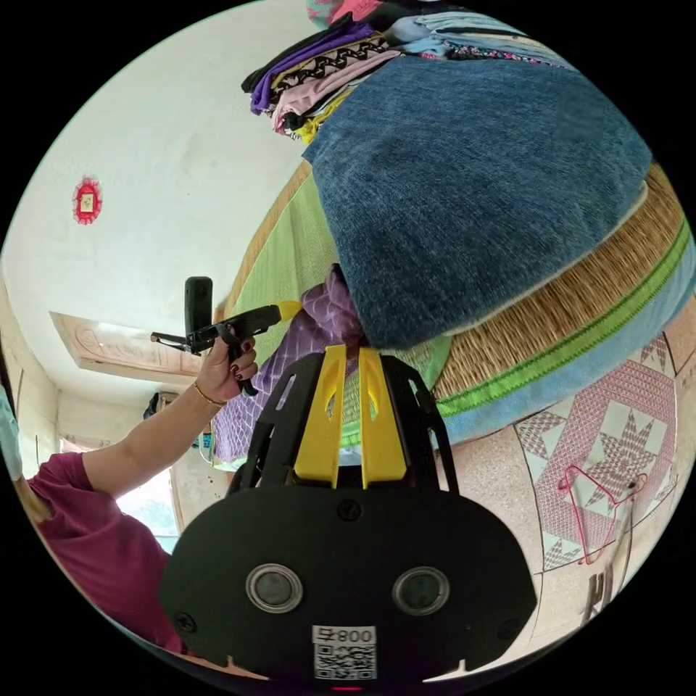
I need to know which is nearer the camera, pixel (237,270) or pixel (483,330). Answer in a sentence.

Pretty sure it's pixel (483,330).

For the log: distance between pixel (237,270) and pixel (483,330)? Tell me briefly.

~210.1 centimeters

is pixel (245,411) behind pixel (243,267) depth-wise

no

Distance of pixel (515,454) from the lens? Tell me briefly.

About 75.5 centimeters from the camera.

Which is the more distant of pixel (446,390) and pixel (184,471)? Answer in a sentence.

Pixel (184,471) is farther.

